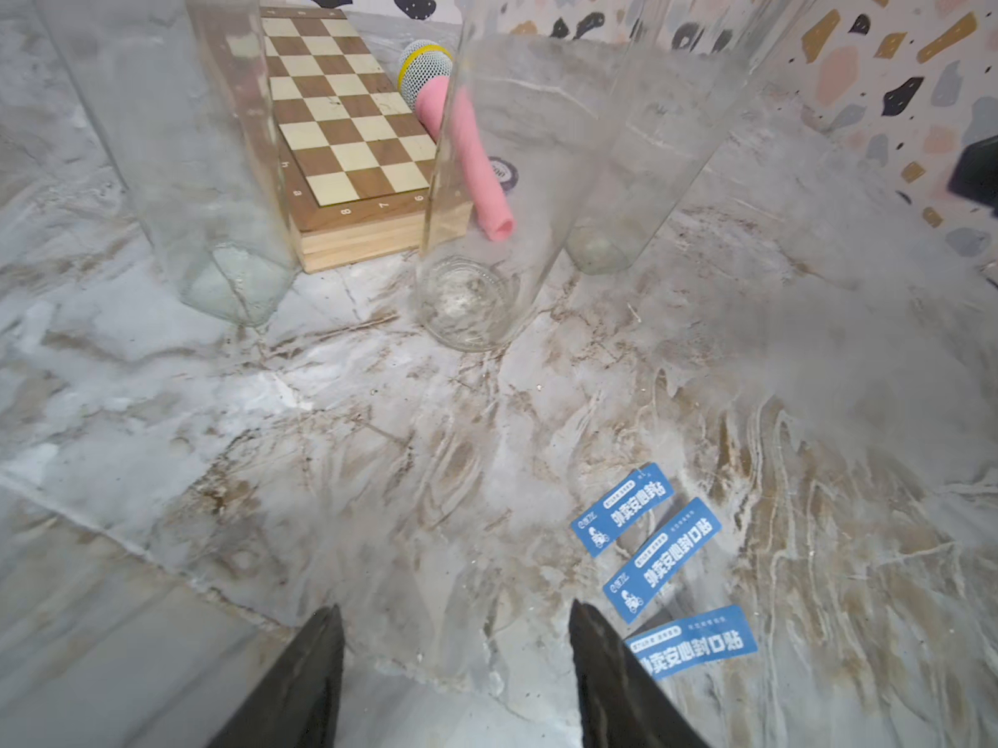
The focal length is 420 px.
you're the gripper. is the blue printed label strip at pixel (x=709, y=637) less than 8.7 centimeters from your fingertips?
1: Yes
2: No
2
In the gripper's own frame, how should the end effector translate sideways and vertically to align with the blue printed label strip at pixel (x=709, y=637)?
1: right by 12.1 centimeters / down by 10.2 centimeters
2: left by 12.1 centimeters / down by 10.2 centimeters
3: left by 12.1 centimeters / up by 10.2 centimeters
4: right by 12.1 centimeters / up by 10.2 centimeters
1
